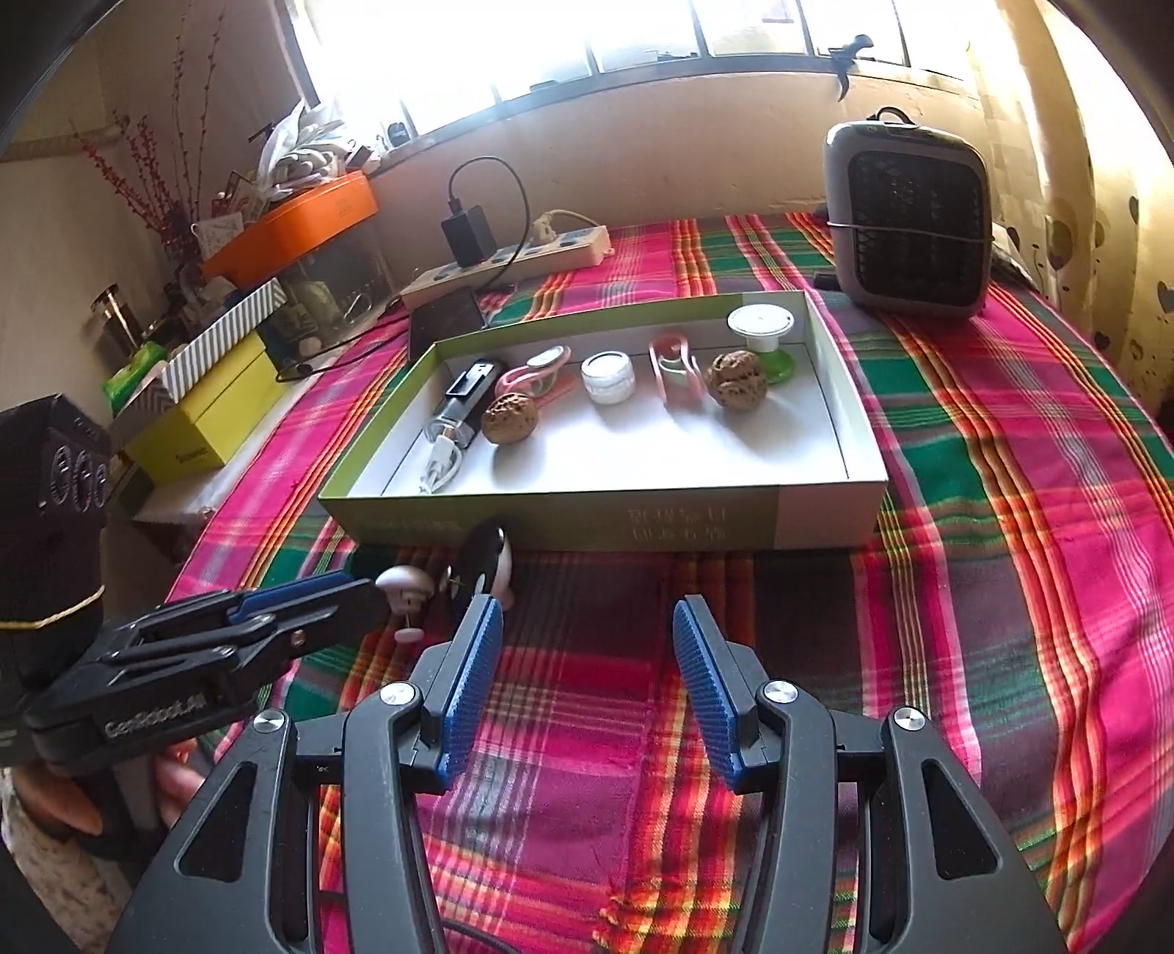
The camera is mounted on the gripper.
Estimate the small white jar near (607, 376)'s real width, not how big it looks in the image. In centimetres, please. 2.7 centimetres
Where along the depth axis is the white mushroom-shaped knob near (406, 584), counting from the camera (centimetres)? 16.4 centimetres
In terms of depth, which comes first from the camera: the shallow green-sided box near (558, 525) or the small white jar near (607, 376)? The shallow green-sided box
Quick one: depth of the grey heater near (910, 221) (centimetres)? 18.2 centimetres
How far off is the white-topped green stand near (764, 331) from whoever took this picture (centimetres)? 19.5 centimetres
